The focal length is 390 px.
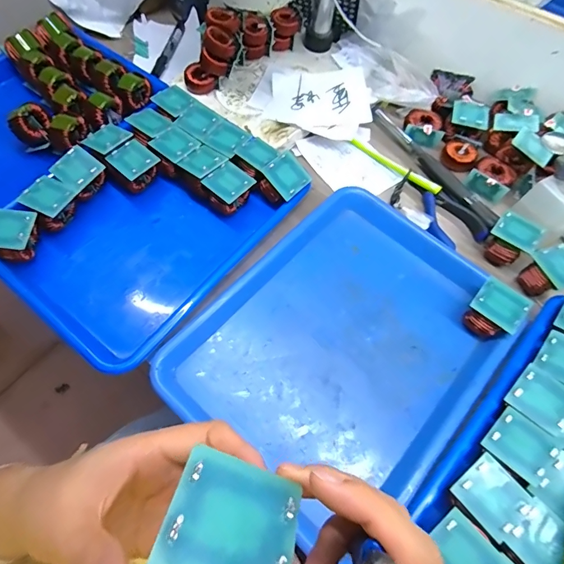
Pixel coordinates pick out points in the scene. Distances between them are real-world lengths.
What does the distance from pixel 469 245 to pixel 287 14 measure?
42.6 cm

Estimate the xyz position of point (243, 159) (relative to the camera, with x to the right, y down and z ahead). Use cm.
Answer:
(-4.8, -14.9, 46.7)

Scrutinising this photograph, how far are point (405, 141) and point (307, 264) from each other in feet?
0.817

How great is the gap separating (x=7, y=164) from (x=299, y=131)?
0.481 m

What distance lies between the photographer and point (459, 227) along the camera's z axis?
1.664 ft

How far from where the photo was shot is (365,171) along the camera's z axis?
540mm

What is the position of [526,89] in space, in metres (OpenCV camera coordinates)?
(0.338, -0.266, 0.559)

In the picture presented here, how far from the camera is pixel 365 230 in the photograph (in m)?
0.473

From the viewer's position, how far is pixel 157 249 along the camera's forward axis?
45.0 cm

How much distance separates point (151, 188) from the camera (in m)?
0.487

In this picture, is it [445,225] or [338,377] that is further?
[445,225]

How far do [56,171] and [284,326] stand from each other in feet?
1.036

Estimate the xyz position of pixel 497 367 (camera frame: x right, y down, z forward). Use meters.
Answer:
(0.208, 0.083, 0.391)

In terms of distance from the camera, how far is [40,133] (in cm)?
47.5

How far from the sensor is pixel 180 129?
477 millimetres

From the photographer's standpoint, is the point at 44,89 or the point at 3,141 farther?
the point at 3,141

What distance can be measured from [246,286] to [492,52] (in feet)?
1.608

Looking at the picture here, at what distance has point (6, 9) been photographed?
0.552 metres

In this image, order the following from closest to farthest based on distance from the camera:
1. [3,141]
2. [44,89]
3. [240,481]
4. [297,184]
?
[240,481]
[297,184]
[44,89]
[3,141]

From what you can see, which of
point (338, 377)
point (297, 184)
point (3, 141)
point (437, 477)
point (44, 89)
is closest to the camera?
point (437, 477)

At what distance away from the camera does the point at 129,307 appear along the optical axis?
411 millimetres

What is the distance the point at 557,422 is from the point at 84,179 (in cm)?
52.7
